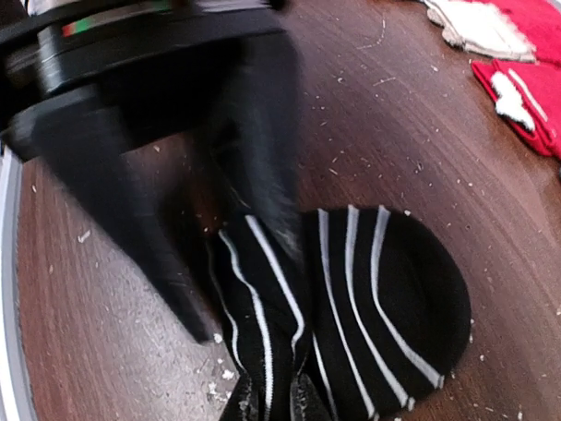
Query: For a straight-on approach to the sock at (369, 323), what lateral and vertical repositioning does the gripper need first in cm? Count left and down as positive.
Result: [-3.6, -0.7]
Query: How much more must the gripper move forward for its fingers to be level with the sock at (369, 323) in cm?
Result: 2.2
